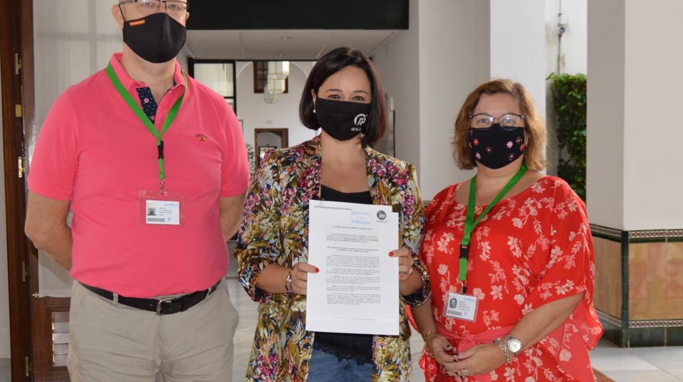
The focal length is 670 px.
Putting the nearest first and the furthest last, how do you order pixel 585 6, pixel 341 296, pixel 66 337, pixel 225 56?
pixel 341 296, pixel 66 337, pixel 585 6, pixel 225 56

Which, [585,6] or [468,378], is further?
[585,6]

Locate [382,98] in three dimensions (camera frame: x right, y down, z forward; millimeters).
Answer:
(117, -264, 1931)

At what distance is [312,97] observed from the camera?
192 cm

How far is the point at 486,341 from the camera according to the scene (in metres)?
1.93

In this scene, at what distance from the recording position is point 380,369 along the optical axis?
5.73ft

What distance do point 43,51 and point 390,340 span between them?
10.5 ft

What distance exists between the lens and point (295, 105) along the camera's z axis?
82.9ft

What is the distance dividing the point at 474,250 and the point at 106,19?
3.09m

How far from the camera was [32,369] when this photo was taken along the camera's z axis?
4.14m

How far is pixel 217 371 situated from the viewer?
1.97 metres

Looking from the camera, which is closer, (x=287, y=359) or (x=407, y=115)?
(x=287, y=359)

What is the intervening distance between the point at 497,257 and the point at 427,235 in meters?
0.24

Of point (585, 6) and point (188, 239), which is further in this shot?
point (585, 6)

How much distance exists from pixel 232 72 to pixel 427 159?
552cm

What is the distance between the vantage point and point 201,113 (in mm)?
2028

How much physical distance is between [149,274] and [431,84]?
23.4 feet

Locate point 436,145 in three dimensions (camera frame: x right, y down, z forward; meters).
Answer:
(1.21, -0.58, 8.63)

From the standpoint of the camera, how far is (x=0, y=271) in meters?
4.87

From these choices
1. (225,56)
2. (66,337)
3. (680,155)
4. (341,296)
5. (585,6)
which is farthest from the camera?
(225,56)

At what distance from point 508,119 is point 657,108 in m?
3.60

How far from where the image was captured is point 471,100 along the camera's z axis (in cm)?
214

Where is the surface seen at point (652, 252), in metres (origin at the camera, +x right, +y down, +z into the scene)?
(2.36, 0.47, 5.11)
